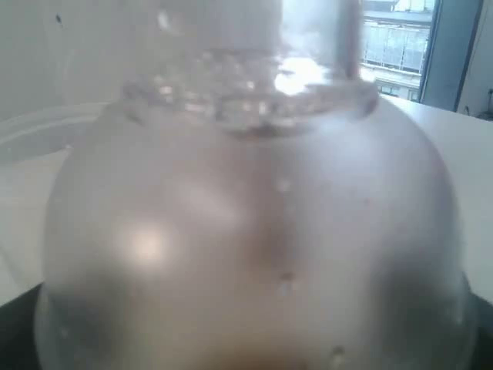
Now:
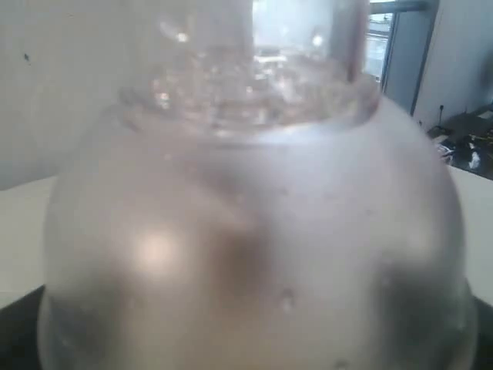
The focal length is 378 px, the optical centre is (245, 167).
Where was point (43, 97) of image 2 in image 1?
[76, 63]
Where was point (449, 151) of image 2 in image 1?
out of view
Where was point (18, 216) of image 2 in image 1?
[51, 180]
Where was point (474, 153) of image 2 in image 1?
out of view
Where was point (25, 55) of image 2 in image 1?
[58, 17]
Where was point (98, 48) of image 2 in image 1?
[131, 11]
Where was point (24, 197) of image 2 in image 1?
[58, 164]
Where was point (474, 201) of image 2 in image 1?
out of view
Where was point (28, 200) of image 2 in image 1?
[61, 166]
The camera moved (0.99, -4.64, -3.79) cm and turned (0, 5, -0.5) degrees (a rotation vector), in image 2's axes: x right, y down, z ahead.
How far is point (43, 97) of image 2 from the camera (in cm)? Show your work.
Same point in image 1: (76, 63)
Lens distortion: small
Without the rotation = (76, 63) rotated by (0, -5, 0.5) degrees = (36, 57)
Shift in y = 57 - 97 = -40 px
Pixels from centre = 57 - 167 = -110 px
Depth = (focal length × move down - pixels from centre × move ahead) / shift = (378 × (-4.64) - (-110) × (-3.79)) / (-40) = (-1753.92 - 416.9) / (-40) = -2170.82 / (-40) = 54.3 cm
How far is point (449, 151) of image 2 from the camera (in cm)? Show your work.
Same point in image 1: out of view, so can't triangulate
Estimated depth ≈ 220.5 cm
